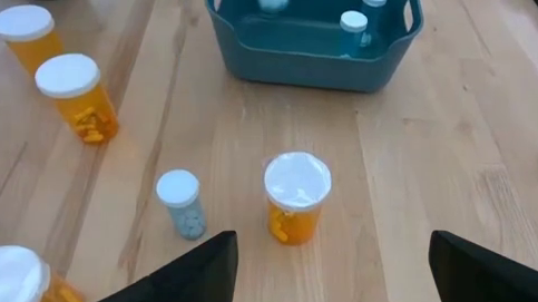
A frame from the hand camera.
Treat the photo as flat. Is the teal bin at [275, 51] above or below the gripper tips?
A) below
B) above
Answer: B
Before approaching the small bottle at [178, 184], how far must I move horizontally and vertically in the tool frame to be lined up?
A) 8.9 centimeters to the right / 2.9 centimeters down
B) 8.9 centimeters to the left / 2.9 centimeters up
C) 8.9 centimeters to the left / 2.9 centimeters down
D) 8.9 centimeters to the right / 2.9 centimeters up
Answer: C
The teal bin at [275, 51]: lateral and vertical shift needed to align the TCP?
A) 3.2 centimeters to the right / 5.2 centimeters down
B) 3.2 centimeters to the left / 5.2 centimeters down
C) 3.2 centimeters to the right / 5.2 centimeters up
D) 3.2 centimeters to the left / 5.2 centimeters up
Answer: D
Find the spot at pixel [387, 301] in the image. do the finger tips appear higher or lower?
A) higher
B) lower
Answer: A
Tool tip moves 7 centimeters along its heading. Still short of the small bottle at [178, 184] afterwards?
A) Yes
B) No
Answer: A
